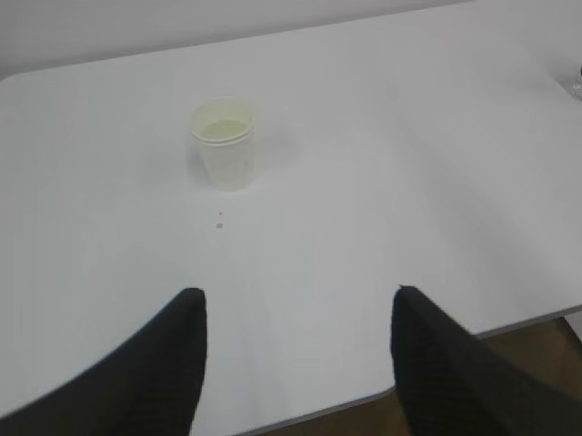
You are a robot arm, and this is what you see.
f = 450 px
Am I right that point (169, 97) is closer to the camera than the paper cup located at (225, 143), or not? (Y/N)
N.
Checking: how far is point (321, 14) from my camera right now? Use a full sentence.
Point (321, 14) is at a depth of 0.777m.
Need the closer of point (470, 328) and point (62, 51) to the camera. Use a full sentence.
Looking at point (470, 328) and point (62, 51), the camera sits closer to point (470, 328).
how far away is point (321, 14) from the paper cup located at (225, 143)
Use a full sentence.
Taking depth into account, the paper cup located at (225, 143) and point (321, 14) are 0.430m apart.
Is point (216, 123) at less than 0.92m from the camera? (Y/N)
Y.
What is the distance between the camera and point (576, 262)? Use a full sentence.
Point (576, 262) appears at a camera distance of 0.436m.
